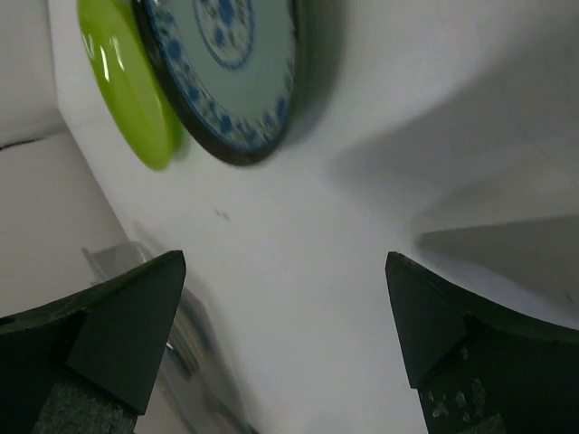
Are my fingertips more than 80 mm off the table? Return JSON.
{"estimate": false}

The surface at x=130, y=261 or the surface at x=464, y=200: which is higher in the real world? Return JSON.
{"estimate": "surface at x=130, y=261"}

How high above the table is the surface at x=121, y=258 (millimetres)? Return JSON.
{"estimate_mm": 54}

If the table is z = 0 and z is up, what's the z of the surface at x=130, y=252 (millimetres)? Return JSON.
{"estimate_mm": 37}

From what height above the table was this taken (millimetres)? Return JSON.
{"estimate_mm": 109}

